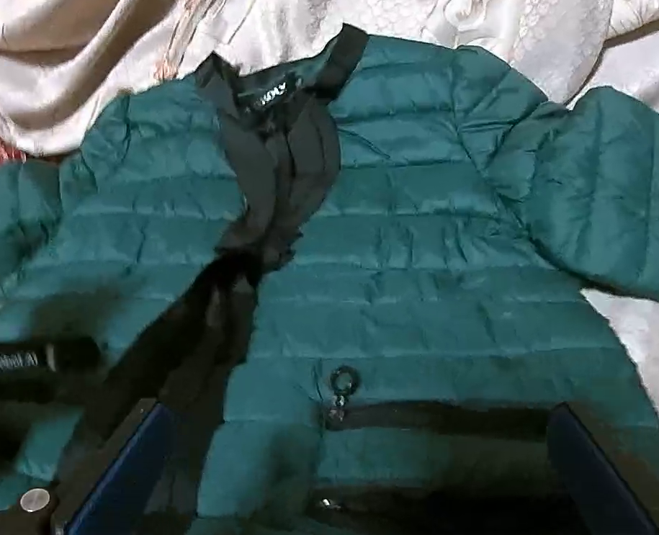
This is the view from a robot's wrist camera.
Query: what depth is the point at (359, 404) at
Round it.
Result: 0.18 metres
Query: which is nearer, the jacket @ (423, 257) or the zip pocket @ (437, 415)
Result: the zip pocket
Query: Of the point at (451, 459) and the point at (32, 289), which one is farther from the camera?
Result: the point at (32, 289)
Query: What's the distance between the jacket @ (423, 257) and the zip pocket @ (437, 415)? Round it.
Result: 0.14 metres
Query: Compare the depth of the point at (420, 406) and the point at (14, 326); which is closer to the camera?
Result: the point at (420, 406)
Query: Quick one: depth of the point at (181, 202)? Round it.
Result: 0.37 metres
Query: Along the viewing direction, how far away is the point at (135, 473)? Round it.
Result: 0.08 metres
